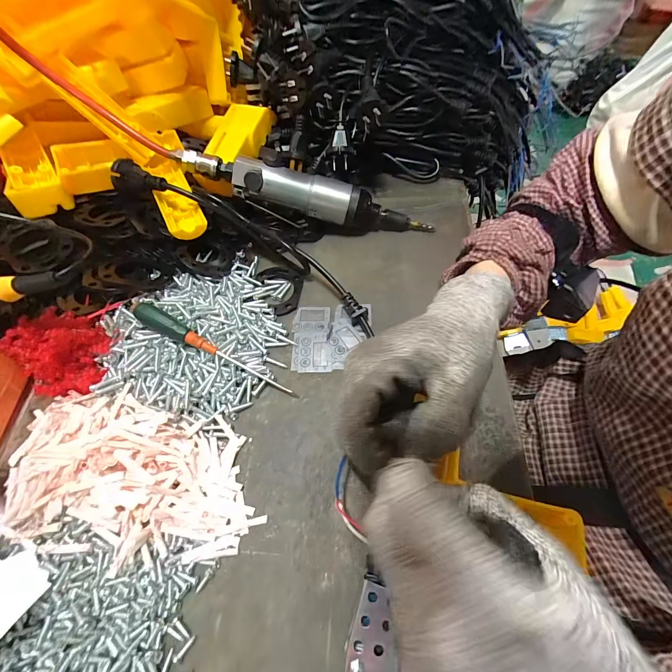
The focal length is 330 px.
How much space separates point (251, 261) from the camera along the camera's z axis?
13.65 inches

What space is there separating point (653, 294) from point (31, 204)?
497 mm

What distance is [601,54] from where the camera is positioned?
1821 mm

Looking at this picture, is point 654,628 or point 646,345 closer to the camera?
point 646,345

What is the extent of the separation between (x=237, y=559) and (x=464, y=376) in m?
0.182

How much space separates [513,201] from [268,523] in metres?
0.357

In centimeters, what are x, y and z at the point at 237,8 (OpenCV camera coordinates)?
(-11.1, -37.0, 37.3)

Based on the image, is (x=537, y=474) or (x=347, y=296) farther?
(x=537, y=474)

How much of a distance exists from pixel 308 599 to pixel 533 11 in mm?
2557

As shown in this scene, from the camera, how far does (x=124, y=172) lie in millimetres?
305

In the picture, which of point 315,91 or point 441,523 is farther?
point 315,91

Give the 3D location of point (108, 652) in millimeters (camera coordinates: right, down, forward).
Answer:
(-126, 176, 183)

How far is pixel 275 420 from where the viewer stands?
0.261 metres

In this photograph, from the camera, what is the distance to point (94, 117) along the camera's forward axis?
1.031ft

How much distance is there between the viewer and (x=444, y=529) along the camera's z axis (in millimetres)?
115

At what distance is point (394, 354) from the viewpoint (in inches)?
7.11

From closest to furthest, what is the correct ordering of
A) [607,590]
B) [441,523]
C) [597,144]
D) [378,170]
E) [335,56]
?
[441,523] < [597,144] < [607,590] < [335,56] < [378,170]

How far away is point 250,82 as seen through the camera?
37.7 cm

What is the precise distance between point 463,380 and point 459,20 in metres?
0.445

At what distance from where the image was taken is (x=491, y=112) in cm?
39.8

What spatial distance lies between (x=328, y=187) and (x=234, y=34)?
23.5 centimetres

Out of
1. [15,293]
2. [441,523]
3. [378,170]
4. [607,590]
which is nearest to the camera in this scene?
[441,523]

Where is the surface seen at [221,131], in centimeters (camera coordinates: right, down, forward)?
(-13.1, -23.5, 37.9)
